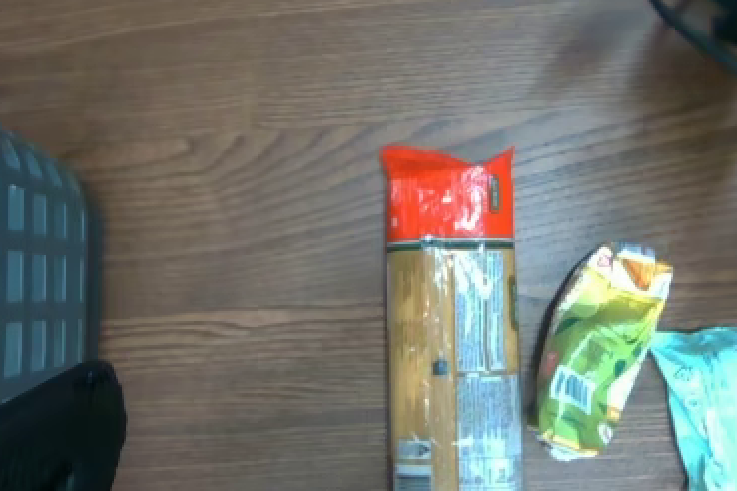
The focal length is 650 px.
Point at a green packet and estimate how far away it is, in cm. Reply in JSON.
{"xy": [613, 295], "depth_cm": 40.6}
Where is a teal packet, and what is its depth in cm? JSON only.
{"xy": [715, 359], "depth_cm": 41.7}
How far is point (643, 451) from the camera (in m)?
0.423
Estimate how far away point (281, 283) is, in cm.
44.7
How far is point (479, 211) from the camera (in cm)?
42.3
